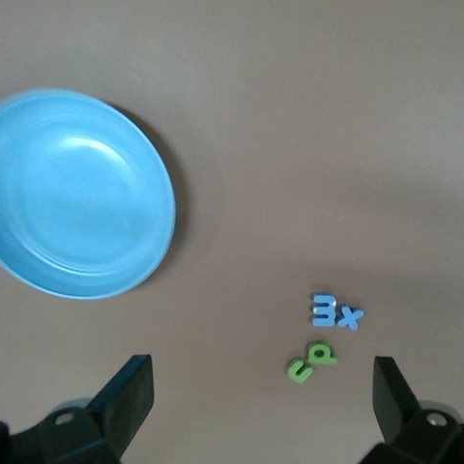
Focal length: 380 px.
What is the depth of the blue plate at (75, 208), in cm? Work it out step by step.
True size ≈ 19.7 cm
Opposite edges: (74, 93), (74, 298)
Size in pixels = 298 − 93 = 205 px
Distance = focal length × true size ÷ size in pixels = 380 × 19.7 ÷ 205 = 36.5 cm
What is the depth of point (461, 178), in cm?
37.4
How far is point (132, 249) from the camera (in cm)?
38.3
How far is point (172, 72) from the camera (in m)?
0.346
